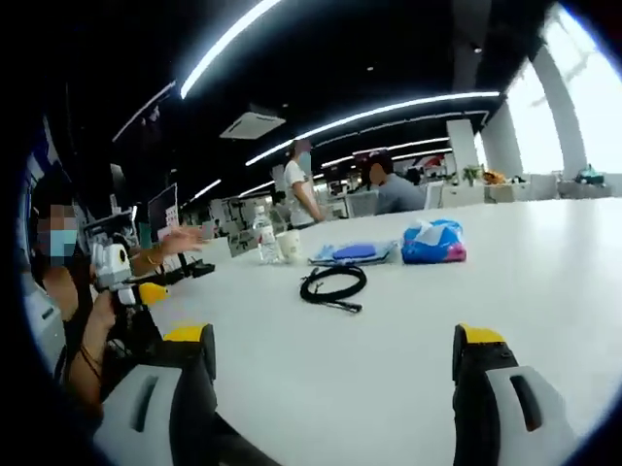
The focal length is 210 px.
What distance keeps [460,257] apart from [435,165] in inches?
227.23

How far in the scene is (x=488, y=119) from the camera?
363.9 cm

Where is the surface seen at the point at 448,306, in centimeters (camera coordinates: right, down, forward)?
(15.1, 8.9, 22.1)

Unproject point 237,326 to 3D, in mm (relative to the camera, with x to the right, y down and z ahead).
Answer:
(-144, 141, 279)

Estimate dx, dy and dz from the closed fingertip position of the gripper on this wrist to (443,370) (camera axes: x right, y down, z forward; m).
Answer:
(0.088, 0.062, 0.004)

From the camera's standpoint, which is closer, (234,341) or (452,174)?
(234,341)

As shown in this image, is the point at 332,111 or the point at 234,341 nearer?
the point at 234,341

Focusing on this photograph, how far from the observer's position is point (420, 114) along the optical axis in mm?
4232

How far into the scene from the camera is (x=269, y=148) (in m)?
4.818

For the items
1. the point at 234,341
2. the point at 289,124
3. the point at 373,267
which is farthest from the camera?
the point at 289,124

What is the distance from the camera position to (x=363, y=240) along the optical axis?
66.8cm

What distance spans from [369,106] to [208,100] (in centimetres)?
307.2

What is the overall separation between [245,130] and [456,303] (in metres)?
4.390

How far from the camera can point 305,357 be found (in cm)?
19.7

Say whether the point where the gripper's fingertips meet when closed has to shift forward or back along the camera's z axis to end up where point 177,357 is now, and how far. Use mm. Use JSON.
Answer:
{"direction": "back", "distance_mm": 70}

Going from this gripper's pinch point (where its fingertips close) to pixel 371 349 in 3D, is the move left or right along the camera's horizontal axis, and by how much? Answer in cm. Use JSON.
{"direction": "right", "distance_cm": 3.3}

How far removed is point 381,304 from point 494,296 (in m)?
0.164

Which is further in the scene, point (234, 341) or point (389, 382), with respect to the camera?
point (234, 341)

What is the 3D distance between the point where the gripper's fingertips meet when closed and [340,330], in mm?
124

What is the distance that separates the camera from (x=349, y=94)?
3.096 metres

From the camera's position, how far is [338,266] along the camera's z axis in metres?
0.450

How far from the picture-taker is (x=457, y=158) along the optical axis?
4.554 metres

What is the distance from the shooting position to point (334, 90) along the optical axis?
2897 mm

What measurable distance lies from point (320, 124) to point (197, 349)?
15.780 ft

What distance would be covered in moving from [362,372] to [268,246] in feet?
1.694

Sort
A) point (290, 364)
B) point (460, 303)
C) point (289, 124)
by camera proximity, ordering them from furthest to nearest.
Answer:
1. point (289, 124)
2. point (460, 303)
3. point (290, 364)

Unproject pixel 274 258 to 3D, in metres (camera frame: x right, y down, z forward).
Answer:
(-0.175, 0.070, 0.637)
